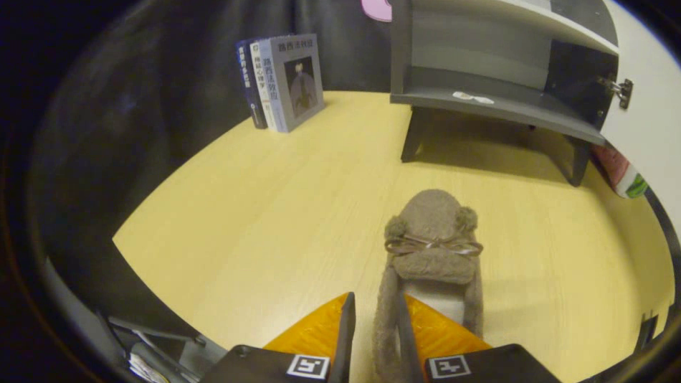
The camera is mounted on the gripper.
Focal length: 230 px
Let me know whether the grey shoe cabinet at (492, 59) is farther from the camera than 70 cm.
No.
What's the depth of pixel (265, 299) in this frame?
About 0.220 m.
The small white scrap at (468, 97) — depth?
About 0.264 m.
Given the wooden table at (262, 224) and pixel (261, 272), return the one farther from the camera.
The wooden table at (262, 224).
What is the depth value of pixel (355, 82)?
About 0.719 m.
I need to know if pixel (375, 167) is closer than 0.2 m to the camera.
No.
